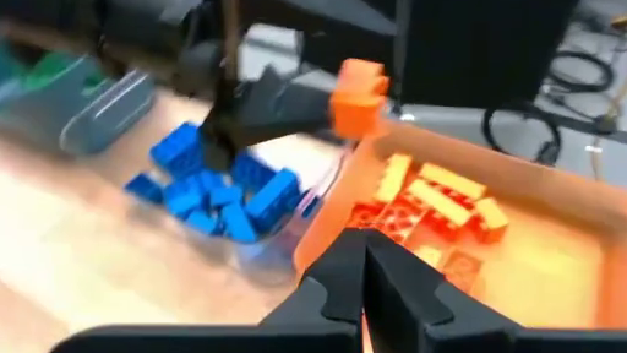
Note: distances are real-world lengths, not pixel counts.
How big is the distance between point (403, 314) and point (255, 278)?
0.334 metres

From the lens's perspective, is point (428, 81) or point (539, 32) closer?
point (539, 32)

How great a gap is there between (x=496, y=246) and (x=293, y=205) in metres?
0.202

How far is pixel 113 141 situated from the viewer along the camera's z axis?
51.3cm

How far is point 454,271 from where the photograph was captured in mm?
346

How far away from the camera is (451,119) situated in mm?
1635

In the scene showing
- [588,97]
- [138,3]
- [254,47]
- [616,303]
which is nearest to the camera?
[138,3]

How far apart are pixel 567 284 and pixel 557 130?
1.148m

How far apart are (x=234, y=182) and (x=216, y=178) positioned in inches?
0.77

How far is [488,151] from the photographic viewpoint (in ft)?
1.226

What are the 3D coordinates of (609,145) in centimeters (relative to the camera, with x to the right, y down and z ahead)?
(113.1, -12.0, 146.7)

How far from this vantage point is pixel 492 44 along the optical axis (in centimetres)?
133.8

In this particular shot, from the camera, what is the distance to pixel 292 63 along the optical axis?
1970 millimetres

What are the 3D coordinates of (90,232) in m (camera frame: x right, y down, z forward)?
(-0.241, 0.060, 0.435)

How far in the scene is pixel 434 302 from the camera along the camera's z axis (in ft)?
0.213

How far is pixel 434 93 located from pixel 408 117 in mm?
153

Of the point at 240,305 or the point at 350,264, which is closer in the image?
the point at 350,264

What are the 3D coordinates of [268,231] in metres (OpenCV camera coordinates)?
(-0.043, 0.053, 0.391)

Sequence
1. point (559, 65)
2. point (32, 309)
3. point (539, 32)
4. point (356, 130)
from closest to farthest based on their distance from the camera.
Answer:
point (356, 130)
point (32, 309)
point (539, 32)
point (559, 65)

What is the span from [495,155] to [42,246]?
1.556ft

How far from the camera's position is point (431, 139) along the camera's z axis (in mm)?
395

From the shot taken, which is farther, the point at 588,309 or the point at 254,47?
the point at 254,47

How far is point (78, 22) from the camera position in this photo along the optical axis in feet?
0.655
